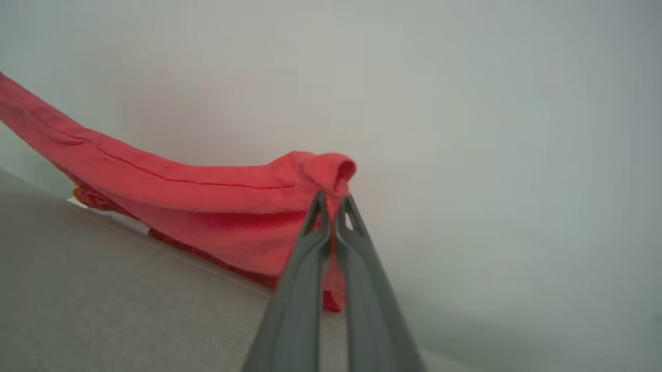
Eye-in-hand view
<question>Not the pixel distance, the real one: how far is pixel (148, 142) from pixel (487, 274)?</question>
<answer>roughly 0.505 m</answer>
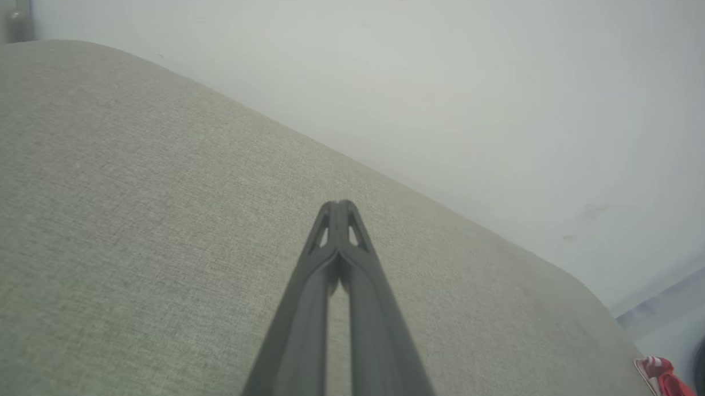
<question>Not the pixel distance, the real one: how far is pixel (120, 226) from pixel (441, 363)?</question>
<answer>roughly 0.268 m</answer>
